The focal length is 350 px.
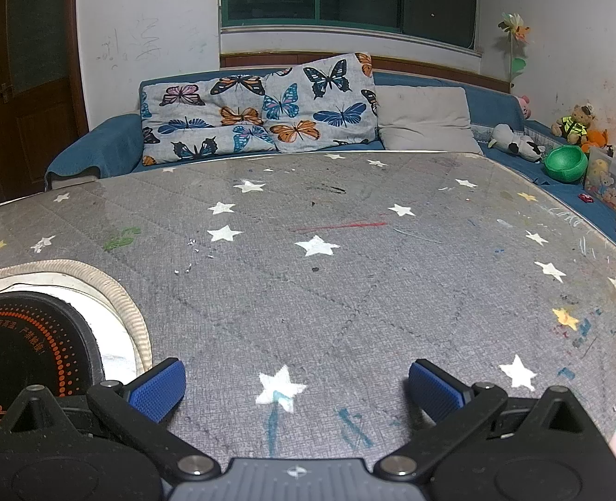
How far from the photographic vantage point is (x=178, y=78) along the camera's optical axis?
4.674 feet

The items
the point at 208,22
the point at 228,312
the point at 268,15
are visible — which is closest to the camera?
the point at 228,312

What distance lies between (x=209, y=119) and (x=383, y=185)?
4.067 feet

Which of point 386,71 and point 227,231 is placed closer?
point 227,231

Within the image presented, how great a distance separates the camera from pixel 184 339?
187 mm

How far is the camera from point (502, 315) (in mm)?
214

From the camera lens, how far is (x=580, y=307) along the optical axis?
0.734 ft

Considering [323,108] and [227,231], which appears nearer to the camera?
[227,231]

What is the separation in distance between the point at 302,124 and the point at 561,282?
1382mm

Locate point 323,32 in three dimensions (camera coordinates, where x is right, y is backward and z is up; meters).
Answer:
(0.109, -1.905, 1.420)

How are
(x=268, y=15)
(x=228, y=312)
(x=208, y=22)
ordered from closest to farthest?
(x=228, y=312) → (x=208, y=22) → (x=268, y=15)

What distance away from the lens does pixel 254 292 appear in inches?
8.90

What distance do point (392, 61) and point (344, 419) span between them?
2.057 meters

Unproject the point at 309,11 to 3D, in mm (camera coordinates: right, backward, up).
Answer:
(21, -1998, 1698)

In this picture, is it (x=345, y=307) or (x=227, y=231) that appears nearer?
(x=345, y=307)

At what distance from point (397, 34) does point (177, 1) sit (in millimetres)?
1460

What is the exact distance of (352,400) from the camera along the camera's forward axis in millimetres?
160

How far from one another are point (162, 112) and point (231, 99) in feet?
1.045

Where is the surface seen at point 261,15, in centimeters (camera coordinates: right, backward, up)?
(-30.2, -195.7, 163.8)

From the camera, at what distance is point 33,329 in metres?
0.158

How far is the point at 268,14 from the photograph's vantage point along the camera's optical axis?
196.1cm

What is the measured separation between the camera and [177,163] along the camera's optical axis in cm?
130.7

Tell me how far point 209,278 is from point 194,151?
4.058 ft
